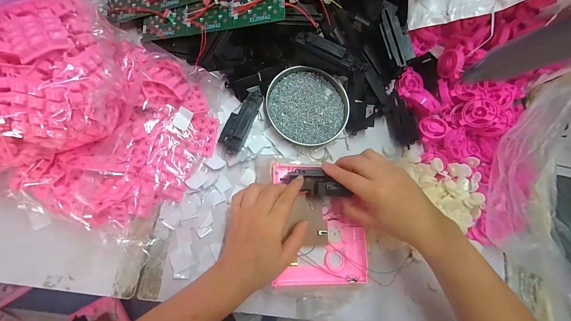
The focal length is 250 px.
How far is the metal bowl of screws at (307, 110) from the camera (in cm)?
41.1
